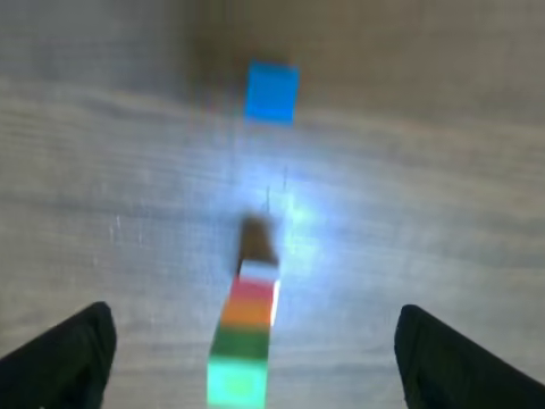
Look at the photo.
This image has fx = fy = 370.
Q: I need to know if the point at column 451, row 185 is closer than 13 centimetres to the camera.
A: no
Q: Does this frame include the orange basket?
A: no
